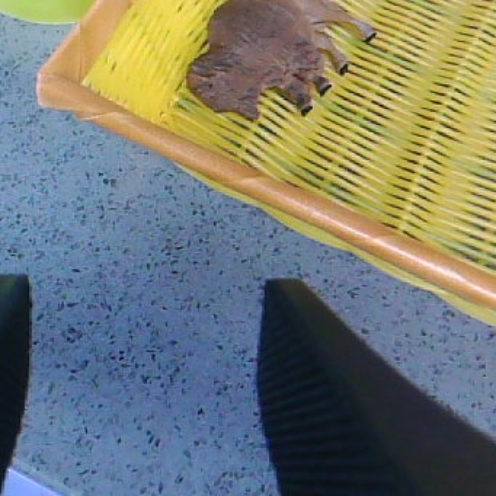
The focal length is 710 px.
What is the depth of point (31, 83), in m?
0.342
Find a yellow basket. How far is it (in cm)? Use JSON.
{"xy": [444, 163], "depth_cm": 31.4}
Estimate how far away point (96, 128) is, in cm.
33.0
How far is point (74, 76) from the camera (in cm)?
25.7
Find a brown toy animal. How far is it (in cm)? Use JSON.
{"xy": [269, 35], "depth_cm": 31.2}
